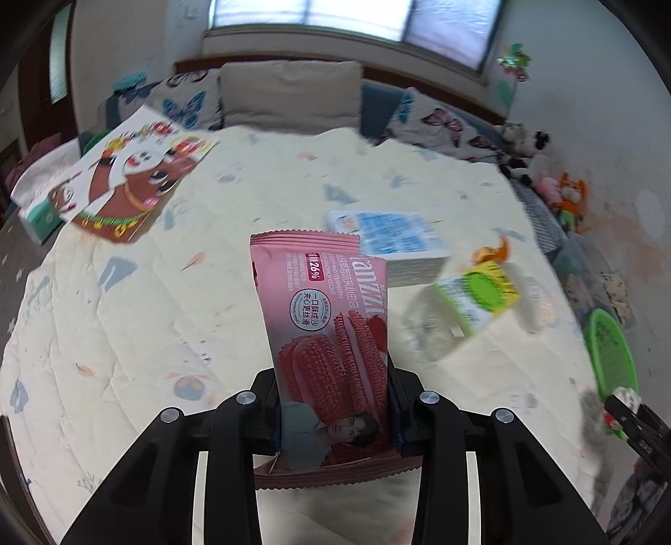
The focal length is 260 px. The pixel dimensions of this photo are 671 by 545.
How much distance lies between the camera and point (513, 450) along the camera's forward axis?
0.154 ft

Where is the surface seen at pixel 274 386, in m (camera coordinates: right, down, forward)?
(-0.021, 0.036, 0.085)

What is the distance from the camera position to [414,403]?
7.7 cm

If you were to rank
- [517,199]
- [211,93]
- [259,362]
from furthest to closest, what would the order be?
[211,93] → [517,199] → [259,362]

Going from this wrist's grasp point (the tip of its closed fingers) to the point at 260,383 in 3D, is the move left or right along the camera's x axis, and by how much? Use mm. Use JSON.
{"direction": "left", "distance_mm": 27}

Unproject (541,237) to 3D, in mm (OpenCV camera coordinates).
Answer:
(879, -202, 827)

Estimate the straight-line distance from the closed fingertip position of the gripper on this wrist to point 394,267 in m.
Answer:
0.108

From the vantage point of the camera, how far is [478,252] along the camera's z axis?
0.307m

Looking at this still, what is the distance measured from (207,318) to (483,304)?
227mm

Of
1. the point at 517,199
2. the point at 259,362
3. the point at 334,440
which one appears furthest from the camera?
the point at 517,199

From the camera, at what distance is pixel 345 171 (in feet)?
1.181

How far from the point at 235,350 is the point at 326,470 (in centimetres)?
12.7

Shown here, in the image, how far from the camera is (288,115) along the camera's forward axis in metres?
0.856

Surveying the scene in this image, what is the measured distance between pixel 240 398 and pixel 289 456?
0.027 metres

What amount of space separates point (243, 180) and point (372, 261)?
272mm

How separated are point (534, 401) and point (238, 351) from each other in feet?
0.940

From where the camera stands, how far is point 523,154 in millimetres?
947

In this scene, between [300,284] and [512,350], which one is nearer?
[300,284]

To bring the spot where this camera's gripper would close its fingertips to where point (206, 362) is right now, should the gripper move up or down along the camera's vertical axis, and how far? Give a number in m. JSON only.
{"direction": "down", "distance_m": 0.022}

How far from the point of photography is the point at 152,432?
2.09 inches

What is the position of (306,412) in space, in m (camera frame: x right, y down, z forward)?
(-0.009, 0.043, 0.079)

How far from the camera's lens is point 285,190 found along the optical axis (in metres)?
0.304

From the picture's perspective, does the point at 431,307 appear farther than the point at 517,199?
No

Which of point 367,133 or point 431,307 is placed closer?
point 431,307

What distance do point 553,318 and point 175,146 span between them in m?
0.590

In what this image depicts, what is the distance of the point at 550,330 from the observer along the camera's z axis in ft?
0.816

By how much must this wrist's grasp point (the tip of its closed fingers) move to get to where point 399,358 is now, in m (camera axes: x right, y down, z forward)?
(0.052, 0.024, 0.067)
